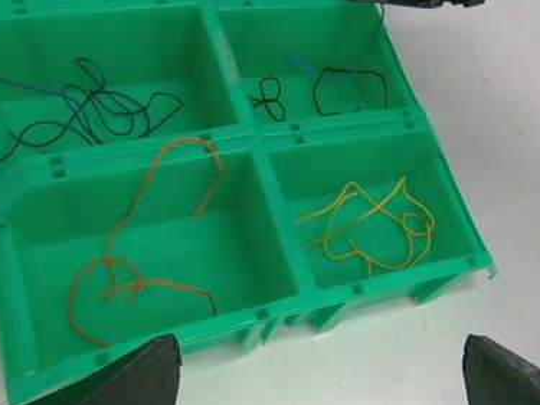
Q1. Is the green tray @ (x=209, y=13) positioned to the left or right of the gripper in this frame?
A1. left

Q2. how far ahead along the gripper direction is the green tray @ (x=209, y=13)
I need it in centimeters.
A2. 31.5

